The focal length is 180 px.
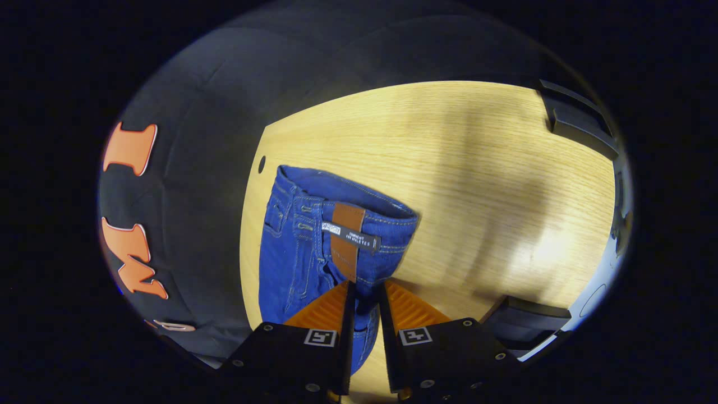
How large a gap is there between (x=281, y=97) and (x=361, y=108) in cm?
47.0

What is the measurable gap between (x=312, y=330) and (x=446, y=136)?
17.1cm

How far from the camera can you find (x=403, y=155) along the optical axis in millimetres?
149

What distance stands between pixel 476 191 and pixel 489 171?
0.019m

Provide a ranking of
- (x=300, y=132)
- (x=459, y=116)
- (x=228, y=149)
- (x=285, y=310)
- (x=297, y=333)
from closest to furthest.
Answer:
(x=297, y=333) → (x=459, y=116) → (x=285, y=310) → (x=300, y=132) → (x=228, y=149)

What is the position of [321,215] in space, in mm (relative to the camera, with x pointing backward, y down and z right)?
(-170, 9, -37)

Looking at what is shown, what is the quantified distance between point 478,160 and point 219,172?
1.993ft

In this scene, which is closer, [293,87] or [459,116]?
[459,116]

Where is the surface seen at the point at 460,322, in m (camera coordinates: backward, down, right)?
(-0.059, 0.064, 0.049)

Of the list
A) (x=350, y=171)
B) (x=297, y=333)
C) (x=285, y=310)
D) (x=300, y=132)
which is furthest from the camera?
(x=300, y=132)

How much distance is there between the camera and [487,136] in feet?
0.326

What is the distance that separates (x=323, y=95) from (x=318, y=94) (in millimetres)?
17

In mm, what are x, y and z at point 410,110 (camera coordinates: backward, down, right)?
(-147, -107, 49)

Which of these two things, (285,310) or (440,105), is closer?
(440,105)

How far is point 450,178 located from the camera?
12.0 cm

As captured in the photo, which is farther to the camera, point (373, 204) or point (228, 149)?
point (228, 149)

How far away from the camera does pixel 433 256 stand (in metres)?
0.122

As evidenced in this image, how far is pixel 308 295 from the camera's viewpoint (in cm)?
19.3

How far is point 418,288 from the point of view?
4.93 inches

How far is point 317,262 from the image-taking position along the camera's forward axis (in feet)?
0.595

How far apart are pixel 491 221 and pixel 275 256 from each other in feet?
1.015

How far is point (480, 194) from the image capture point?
0.104m

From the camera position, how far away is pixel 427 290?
12.0 cm
